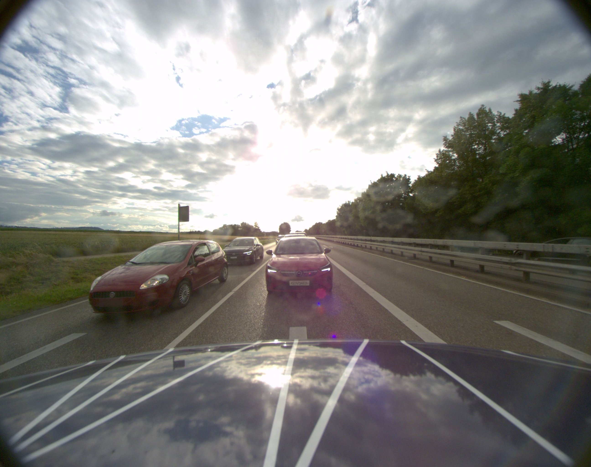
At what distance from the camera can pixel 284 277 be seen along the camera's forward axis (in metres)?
4.72

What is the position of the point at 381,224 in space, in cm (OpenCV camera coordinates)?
(1830, -247, 4503)

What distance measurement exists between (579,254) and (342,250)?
15.1 metres

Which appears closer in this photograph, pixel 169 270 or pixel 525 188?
pixel 169 270

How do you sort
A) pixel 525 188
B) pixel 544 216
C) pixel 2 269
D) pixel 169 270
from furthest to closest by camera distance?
pixel 544 216
pixel 525 188
pixel 2 269
pixel 169 270

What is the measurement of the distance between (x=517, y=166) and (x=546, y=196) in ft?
12.7

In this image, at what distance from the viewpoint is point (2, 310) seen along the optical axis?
5.19 meters

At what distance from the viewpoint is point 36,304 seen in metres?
5.34

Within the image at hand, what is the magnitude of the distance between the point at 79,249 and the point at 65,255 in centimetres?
101

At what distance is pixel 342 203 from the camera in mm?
75685

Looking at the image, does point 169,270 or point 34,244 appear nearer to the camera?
point 169,270

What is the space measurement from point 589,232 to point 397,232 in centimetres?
2686

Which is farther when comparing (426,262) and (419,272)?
(426,262)

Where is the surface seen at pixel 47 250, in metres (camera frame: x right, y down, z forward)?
(-15.40, 0.93, 12.85)

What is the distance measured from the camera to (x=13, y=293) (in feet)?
22.6

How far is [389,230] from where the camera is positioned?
40895mm

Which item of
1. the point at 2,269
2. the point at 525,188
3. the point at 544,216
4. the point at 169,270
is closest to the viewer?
the point at 169,270

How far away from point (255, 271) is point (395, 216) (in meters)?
32.8

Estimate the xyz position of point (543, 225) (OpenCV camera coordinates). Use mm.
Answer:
(17891, -717, 15043)

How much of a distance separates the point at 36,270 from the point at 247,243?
869 centimetres

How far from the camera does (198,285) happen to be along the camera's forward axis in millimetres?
5241

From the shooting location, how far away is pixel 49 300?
19.2 ft

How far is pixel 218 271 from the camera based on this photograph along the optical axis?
21.6 feet
